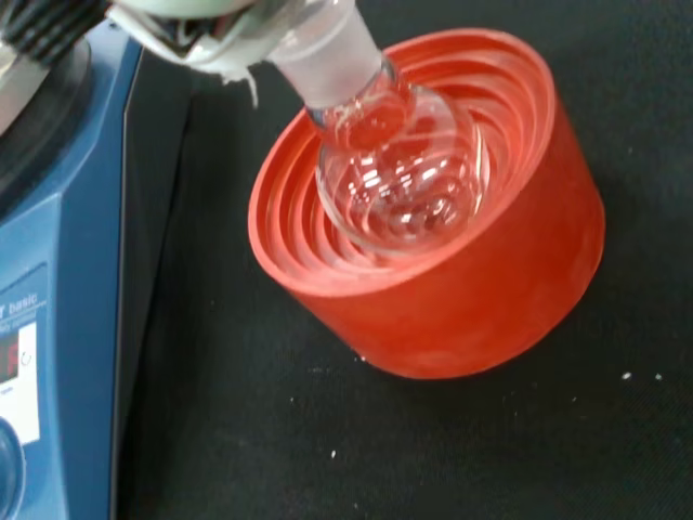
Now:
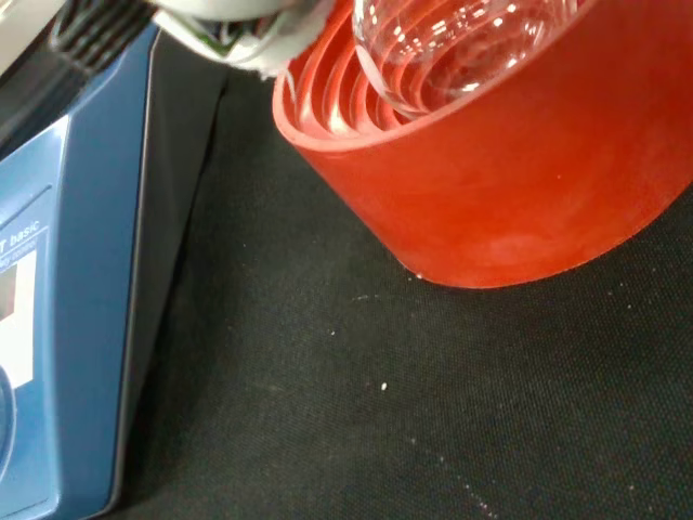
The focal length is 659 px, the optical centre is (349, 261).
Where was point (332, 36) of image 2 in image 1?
[296, 158]
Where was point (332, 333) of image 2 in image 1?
[291, 398]
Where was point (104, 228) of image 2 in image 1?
[93, 295]
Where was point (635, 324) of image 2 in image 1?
[519, 428]
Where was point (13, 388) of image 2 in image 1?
[21, 444]
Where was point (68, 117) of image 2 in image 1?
[58, 196]
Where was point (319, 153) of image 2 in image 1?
[288, 287]
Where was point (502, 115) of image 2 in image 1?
[428, 287]
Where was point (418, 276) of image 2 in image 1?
[362, 358]
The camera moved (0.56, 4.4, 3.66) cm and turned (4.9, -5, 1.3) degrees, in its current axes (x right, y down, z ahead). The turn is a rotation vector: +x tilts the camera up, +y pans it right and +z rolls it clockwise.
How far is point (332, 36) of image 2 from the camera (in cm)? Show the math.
Match in image 1: (296, 158)
Lens distortion: small
Without the rotation = (296, 158) rotated by (-4.9, 5, -1.3) degrees = (352, 216)
Disparity in y = 216 - 36 = 180 px
Pixels from centre = 216 - 261 = -45 px
Depth = (focal length * move down - pixels from centre * move ahead) / disparity = (659 * 4.4 - (-45) * 3.66) / 180 = (2899.6 - (-164.7)) / 180 = 3064.3 / 180 = 17.0 cm
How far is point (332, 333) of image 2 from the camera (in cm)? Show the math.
Match in image 1: (291, 398)
Lens distortion: small
Without the rotation = (291, 398) rotated by (-4.9, 5, -1.3) degrees = (352, 458)
Disparity in y = 458 - 333 = 125 px
Pixels from centre = 458 - 261 = 197 px
Depth = (focal length * move down - pixels from centre * move ahead) / disparity = (659 * 4.4 - 197 * 3.66) / 125 = (2899.6 - 721.02) / 125 = 2178.58 / 125 = 17.4 cm
